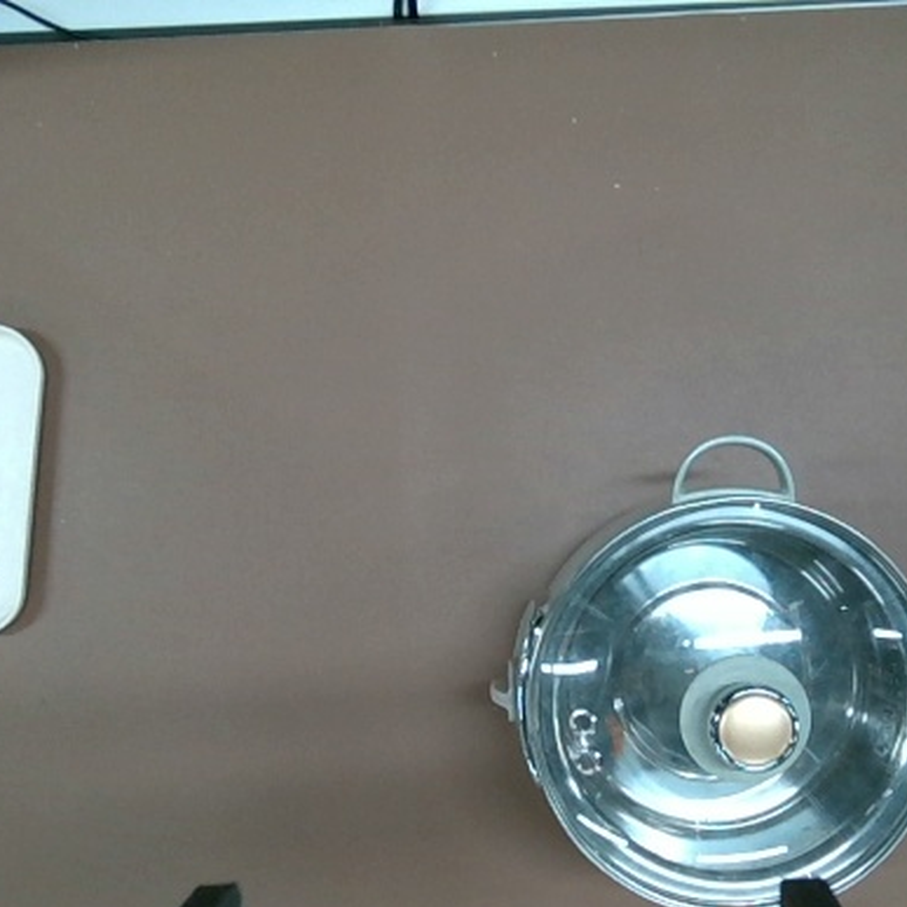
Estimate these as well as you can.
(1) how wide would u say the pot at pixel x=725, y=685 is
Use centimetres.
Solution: My estimate is 25.5 cm.
